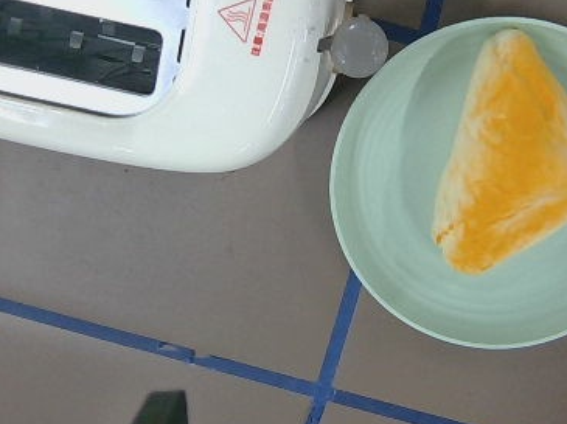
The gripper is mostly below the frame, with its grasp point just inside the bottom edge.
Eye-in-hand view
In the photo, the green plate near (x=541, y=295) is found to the right of the gripper.
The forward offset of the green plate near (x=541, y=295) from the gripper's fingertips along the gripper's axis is 28 cm.
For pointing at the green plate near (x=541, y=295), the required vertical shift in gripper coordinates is down.
